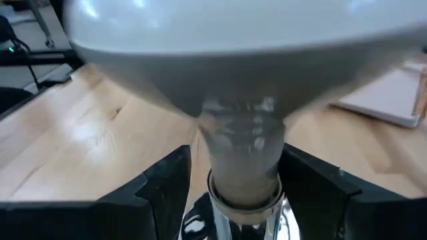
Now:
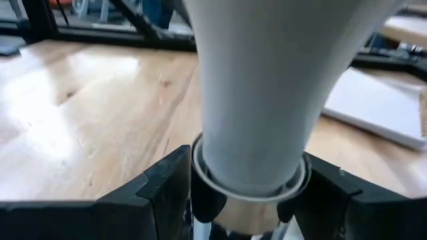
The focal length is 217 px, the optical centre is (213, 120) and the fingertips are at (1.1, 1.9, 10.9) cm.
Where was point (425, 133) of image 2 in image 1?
[415, 112]
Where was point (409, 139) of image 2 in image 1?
[401, 118]
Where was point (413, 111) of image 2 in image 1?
[412, 91]
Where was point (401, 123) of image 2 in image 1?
[396, 104]
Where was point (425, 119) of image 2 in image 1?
[421, 98]
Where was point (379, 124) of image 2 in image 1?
[378, 109]
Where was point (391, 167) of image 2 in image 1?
[383, 145]
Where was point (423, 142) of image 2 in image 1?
[412, 121]
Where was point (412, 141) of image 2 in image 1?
[403, 120]
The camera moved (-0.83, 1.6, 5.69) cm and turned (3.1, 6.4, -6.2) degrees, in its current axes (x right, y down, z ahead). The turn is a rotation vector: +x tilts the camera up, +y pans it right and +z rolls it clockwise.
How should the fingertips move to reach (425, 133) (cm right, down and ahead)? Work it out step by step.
Match in image 1: (415, 112)
Lens distortion: small
Without the rotation = (415, 112) rotated by (-3.1, -6.4, 6.2) degrees = (373, 143)
Disparity in x = 373 - 425 = -52 px
Pixels from centre = 373 - 213 = 160 px
Depth = (focal length * move right - pixels from centre * move ahead) / disparity = (217 * (-0.83) - 160 * 5.69) / (-52) = (-180.11 - 910.4) / (-52) = -1090.51 / (-52) = 21.0 cm
Right of the camera: about 20.8 cm
Down from the camera: about 1.3 cm
From the fingertips = (right, down, depth) - fingertips = (20.8, 1.3, 21.0) - (1.1, 1.9, 10.9) = (19.7, -0.6, 10.1) cm
Would closing now pinch that exact spot? no
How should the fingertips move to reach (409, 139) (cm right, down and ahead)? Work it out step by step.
Match in image 1: (401, 118)
Lens distortion: small
Without the rotation = (401, 118) rotated by (-3.1, -6.4, 6.2) degrees = (361, 147)
Disparity in x = 361 - 409 = -48 px
Pixels from centre = 361 - 213 = 148 px
Depth = (focal length * move right - pixels from centre * move ahead) / disparity = (217 * (-0.83) - 148 * 5.69) / (-48) = (-180.11 - 842.12) / (-48) = -1022.23 / (-48) = 21.3 cm
Right of the camera: about 19.6 cm
Down from the camera: about 1.9 cm
From the fingertips = (right, down, depth) - fingertips = (19.6, 1.9, 21.3) - (1.1, 1.9, 10.9) = (18.5, 0.0, 10.4) cm
Would closing now pinch that exact spot? no
